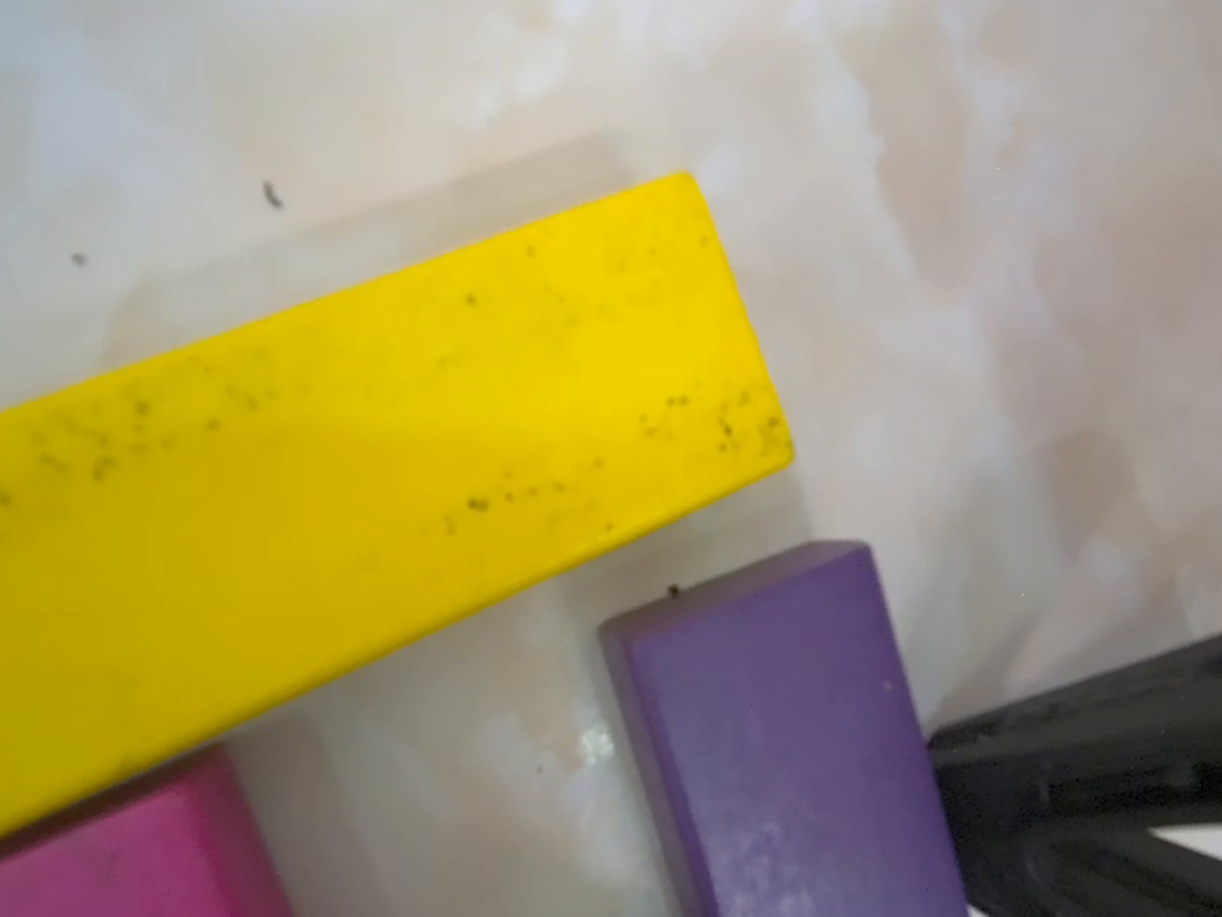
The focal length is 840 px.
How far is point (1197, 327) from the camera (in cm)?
11.9
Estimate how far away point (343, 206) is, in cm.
8.6
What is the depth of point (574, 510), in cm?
7.8
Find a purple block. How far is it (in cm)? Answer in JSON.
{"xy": [750, 835], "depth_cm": 8.0}
